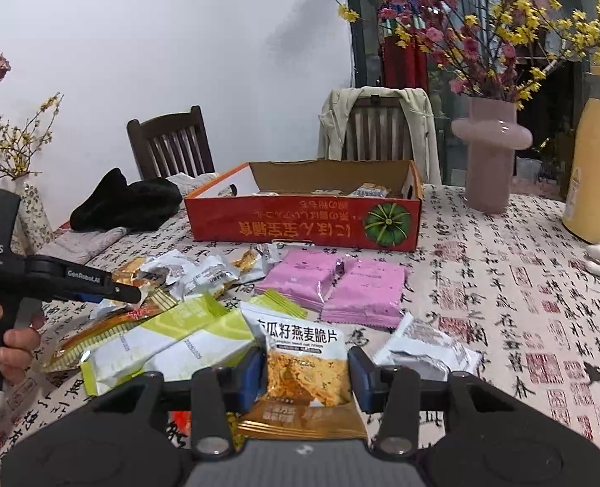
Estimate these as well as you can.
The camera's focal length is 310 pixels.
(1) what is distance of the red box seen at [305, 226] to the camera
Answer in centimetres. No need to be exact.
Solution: 40 centimetres, roughly.
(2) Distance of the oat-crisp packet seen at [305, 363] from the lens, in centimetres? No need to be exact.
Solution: It's about 12 centimetres away.
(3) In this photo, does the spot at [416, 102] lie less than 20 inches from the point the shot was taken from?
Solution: nope
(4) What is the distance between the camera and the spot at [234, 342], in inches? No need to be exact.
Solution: The spot at [234, 342] sits about 9 inches away.
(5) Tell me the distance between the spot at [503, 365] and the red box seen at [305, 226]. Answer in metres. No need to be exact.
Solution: roughly 0.28 metres
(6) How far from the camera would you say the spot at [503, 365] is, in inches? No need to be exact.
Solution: 8 inches, roughly.
